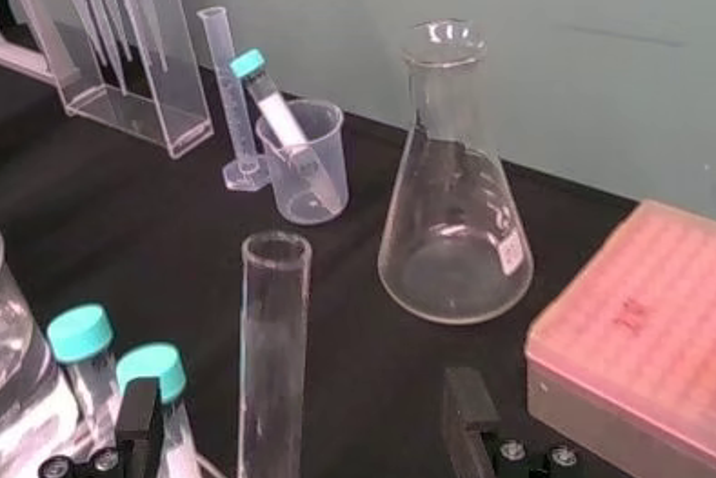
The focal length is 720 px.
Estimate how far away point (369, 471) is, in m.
0.326
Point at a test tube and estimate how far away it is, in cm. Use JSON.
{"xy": [277, 257], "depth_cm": 18.3}
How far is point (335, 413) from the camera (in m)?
0.355
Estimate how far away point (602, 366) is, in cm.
28.6
